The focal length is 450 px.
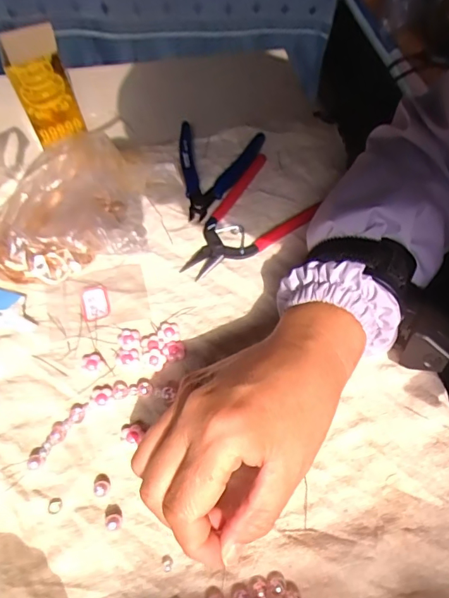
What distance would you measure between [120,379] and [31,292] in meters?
0.100

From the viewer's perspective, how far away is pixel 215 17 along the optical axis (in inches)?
44.05

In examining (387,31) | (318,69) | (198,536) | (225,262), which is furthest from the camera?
(318,69)

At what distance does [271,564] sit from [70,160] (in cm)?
31.3

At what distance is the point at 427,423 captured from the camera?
10.92 inches

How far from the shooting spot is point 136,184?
393 mm

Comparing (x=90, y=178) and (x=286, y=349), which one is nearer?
(x=286, y=349)

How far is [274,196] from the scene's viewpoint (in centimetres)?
41.1

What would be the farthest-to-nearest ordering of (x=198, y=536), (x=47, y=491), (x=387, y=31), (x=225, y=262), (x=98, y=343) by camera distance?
(x=387, y=31), (x=225, y=262), (x=98, y=343), (x=47, y=491), (x=198, y=536)

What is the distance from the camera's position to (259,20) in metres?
1.138

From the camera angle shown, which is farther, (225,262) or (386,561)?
(225,262)

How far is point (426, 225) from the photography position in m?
0.293

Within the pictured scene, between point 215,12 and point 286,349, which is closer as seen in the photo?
point 286,349

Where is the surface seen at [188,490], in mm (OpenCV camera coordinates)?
(-17, 91, 204)

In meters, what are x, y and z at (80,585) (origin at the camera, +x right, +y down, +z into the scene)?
(-0.079, 0.157, 0.238)

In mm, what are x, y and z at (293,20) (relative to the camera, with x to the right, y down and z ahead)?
(170, -641, 1150)

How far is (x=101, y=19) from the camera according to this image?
1089mm

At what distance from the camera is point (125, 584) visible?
0.774 feet

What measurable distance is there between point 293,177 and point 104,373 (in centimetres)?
24.5

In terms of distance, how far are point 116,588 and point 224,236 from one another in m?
0.265

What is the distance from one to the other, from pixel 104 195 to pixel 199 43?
0.889 meters

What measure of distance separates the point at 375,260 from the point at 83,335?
0.680 ft

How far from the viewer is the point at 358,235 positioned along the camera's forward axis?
29.7 centimetres
